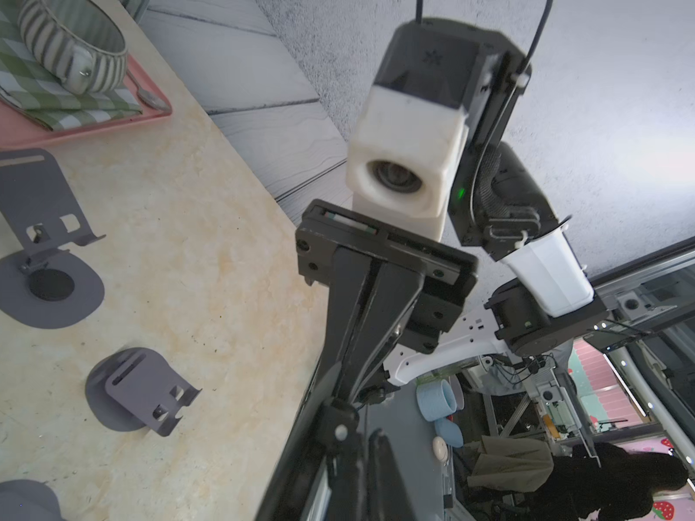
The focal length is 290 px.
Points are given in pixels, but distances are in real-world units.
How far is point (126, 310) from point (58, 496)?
0.17m

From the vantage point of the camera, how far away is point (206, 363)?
41.1 centimetres

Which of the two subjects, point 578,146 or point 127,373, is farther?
point 578,146

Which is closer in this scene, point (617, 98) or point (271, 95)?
point (617, 98)

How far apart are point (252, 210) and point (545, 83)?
60.3 cm

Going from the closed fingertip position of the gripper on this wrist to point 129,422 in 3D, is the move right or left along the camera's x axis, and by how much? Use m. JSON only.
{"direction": "left", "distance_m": 0.238}

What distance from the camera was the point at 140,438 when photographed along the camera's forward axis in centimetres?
31.7

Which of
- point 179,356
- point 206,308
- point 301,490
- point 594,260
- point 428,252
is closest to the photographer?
point 301,490

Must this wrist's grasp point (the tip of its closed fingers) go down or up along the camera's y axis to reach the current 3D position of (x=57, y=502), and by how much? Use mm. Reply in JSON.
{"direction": "down", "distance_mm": 140}

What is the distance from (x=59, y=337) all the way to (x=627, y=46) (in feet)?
2.85

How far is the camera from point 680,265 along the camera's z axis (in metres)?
0.58

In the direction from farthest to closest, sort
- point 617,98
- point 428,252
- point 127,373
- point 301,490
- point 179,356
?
point 617,98, point 179,356, point 127,373, point 428,252, point 301,490

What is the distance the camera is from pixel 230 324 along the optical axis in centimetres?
46.9

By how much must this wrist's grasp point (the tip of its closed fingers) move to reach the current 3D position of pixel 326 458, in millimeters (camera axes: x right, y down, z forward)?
(-11, 6, 2)

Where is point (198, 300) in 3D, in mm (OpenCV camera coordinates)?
(-221, 58, 444)

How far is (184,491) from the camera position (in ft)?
1.06

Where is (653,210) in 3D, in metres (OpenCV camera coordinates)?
(0.619, -0.095, 0.569)

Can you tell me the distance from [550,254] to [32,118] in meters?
0.59

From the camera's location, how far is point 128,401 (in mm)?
307

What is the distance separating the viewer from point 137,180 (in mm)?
455

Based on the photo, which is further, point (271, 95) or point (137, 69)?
point (271, 95)

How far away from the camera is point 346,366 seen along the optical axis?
11.8 cm

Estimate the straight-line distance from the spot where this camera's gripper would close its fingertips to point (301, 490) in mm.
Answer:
22

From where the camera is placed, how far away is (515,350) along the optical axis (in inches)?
15.08

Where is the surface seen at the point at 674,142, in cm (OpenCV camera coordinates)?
(59.3, -20.2, 51.3)

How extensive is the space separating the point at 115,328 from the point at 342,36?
1.942 ft

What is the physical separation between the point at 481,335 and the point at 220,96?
0.70 meters
